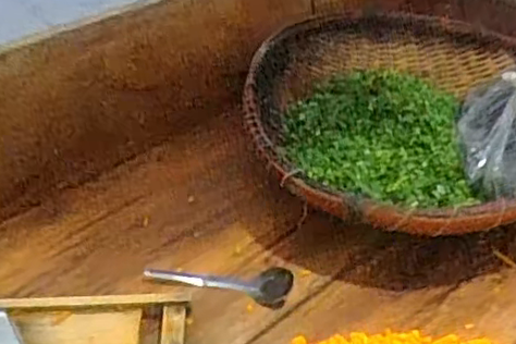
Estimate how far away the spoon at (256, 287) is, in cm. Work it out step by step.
Opposite edges: (146, 279), (294, 277)
Real size parallel to the image plane ~ 15.7 cm
Size in the image = sqrt((294 - 146)**2 + (279 - 277)**2) = 148 px
Focal length ~ 700 px
Depth = focal length * real size / size in the image = 700 * 15.7 / 148 = 74.3 cm
